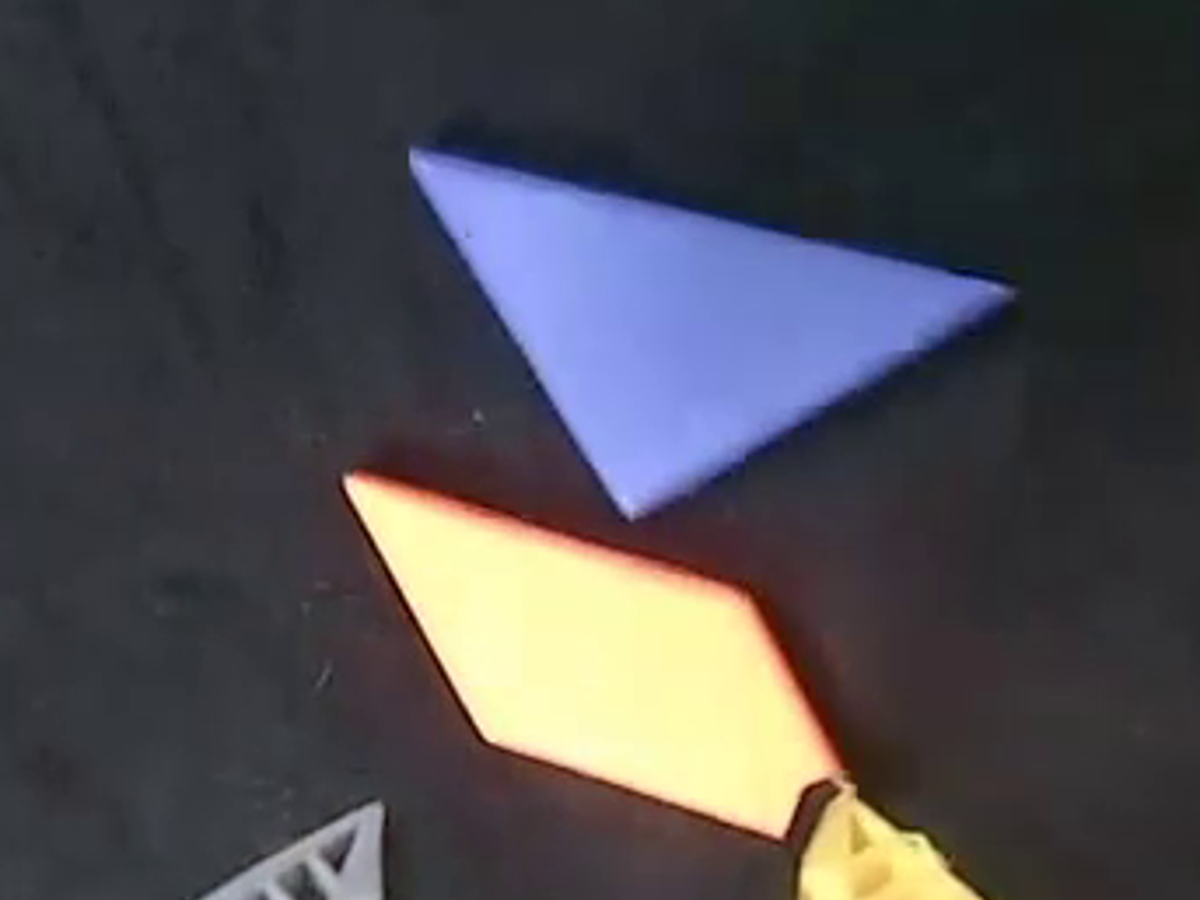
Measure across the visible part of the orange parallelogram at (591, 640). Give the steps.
Physical size ~ 2.7 cm
Endpoints: (551, 761), (621, 552)
Size in pixels = sqrt((621 - 551)**2 + (761 - 552)**2) = 220 px
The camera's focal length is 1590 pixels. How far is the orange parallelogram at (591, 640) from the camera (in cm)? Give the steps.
Distance from the camera = focal length * physical size / size in pixels = 1590 * 2.7 / 220 = 19.5 cm
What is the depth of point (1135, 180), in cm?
17.1
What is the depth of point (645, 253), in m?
0.176
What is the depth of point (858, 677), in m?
0.186
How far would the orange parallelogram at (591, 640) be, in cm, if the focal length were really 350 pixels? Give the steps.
Distance from the camera = focal length * physical size / size in pixels = 350 * 2.7 / 220 = 4.3 cm
